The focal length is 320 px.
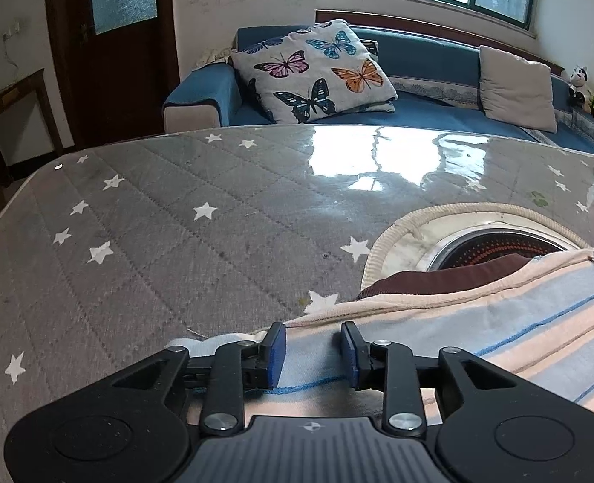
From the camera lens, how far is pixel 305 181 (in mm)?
295

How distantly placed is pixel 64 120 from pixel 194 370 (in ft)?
7.52

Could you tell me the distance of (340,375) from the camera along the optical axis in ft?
0.44

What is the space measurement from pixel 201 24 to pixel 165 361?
1841 millimetres

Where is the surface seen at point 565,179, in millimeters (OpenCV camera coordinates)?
(396, -99, 336)

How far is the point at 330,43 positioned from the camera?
1.22 metres

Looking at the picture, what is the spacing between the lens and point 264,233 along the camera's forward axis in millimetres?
241

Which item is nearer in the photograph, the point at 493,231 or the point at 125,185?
the point at 493,231

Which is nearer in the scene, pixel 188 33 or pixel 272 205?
pixel 272 205

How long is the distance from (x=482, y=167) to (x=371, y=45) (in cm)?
137.6

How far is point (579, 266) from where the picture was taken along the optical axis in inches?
8.14

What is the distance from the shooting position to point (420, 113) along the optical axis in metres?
1.37

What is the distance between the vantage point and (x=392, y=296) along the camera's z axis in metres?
0.18

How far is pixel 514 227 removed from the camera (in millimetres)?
255

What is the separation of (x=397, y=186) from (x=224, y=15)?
1661 millimetres

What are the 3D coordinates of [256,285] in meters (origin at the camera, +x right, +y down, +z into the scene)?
(-0.027, 0.029, 0.204)

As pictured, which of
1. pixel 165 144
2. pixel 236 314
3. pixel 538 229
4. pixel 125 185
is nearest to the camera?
pixel 236 314

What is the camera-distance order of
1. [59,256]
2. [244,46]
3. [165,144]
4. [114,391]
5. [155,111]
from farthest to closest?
[155,111], [244,46], [165,144], [59,256], [114,391]

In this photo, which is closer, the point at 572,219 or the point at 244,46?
the point at 572,219

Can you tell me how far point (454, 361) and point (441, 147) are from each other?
35.1cm

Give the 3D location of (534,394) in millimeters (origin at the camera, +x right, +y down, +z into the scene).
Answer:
(60, 38, 56)

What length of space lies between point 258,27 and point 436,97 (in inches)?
41.65

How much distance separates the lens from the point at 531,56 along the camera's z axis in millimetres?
1729
